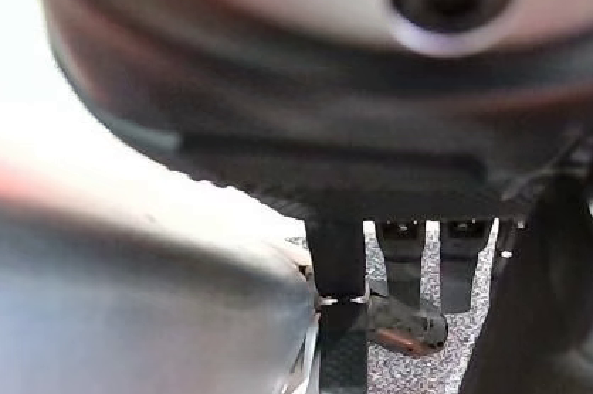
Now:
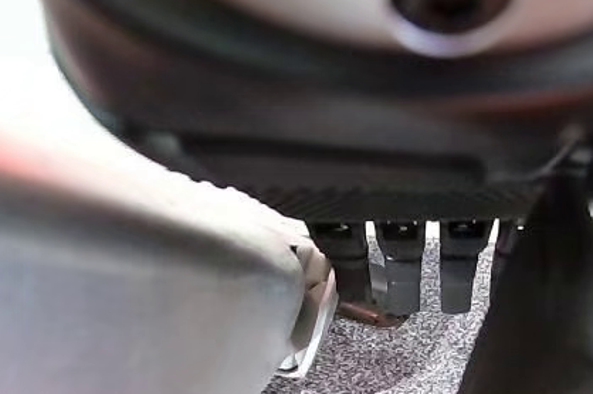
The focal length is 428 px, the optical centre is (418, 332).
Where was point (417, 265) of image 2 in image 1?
on the gripper
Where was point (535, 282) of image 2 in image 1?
on the gripper
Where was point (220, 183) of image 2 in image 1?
on the gripper
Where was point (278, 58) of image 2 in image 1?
on the gripper
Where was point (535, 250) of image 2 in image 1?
on the gripper
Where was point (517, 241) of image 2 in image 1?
on the gripper
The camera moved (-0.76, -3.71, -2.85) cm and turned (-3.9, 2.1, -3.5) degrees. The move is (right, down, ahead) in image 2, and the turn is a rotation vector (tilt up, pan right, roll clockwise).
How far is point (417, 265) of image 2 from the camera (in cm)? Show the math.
In image 1: it moves with the camera, so can't triangulate
Estimated depth ≈ 15.7 cm
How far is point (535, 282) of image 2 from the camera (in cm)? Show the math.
In image 1: it moves with the camera, so can't triangulate
Estimated depth ≈ 6.1 cm
